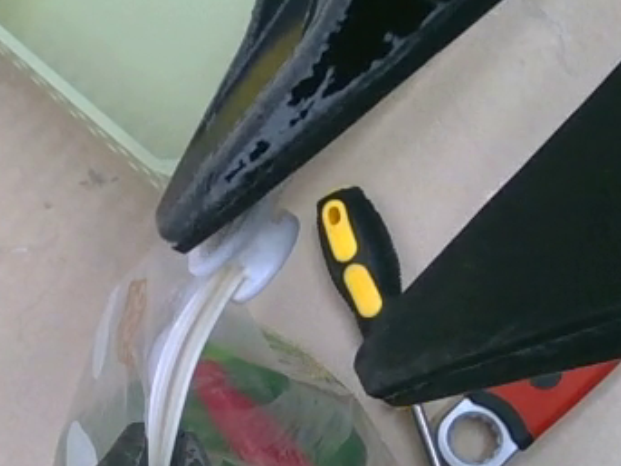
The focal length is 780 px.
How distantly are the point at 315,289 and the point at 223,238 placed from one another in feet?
0.844

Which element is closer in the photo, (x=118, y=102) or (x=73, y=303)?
(x=73, y=303)

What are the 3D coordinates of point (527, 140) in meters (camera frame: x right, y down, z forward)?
(0.101, -0.043, 0.395)

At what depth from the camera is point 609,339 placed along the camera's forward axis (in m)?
0.096

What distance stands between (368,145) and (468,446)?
151mm

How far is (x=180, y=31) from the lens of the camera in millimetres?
422

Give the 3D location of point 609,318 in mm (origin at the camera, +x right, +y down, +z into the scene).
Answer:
(34, 10, 94)

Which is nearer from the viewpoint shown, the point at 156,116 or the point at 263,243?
the point at 263,243

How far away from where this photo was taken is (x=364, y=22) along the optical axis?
0.092m

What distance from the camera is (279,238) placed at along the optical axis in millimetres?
121

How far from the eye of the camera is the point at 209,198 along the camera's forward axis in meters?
0.105

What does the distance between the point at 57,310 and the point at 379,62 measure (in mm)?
312

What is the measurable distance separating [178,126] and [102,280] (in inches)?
3.46

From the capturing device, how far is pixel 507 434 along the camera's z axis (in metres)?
0.334

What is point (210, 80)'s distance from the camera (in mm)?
410

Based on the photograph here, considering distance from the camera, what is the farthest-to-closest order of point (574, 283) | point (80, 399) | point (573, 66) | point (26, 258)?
point (573, 66) > point (26, 258) > point (80, 399) > point (574, 283)

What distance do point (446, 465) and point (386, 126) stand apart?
165mm

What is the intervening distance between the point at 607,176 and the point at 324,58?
40mm

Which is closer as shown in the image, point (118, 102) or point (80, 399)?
point (80, 399)

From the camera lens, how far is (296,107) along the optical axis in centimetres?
9.7

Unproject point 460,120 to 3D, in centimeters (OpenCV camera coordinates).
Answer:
(7.1, -5.3, 40.0)

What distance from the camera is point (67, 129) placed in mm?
407

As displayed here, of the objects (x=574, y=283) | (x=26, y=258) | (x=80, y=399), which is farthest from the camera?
(x=26, y=258)
